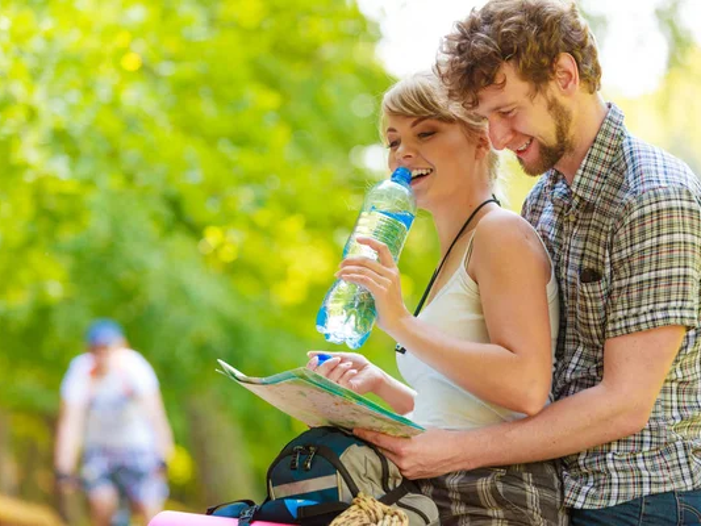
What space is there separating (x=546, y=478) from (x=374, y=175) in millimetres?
14131

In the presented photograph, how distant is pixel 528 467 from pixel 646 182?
62 cm

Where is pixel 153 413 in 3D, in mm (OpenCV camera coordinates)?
(-1283, 980, 14243)

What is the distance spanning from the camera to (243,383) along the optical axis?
4.24 m

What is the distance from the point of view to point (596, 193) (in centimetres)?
442

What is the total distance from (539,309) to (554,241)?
0.44 metres

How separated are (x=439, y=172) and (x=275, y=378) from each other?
96 centimetres

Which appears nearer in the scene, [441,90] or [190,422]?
[441,90]

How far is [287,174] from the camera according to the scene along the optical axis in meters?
16.5

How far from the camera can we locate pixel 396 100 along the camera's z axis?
495 centimetres

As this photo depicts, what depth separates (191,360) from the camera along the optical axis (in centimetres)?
1583

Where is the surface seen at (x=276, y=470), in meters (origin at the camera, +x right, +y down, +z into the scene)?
(-0.15, 0.41, 4.32)

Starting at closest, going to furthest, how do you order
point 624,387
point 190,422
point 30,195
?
point 624,387 → point 30,195 → point 190,422

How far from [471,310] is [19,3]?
893cm

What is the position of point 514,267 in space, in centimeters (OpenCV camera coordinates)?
(32, 1, 429)

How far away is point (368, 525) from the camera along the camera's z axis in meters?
3.95

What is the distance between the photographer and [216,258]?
56.3ft

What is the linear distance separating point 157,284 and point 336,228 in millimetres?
3212

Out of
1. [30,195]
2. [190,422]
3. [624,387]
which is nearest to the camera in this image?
[624,387]

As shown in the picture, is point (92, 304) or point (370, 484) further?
point (92, 304)

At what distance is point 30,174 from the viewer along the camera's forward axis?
43.4ft

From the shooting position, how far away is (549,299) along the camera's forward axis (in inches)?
177
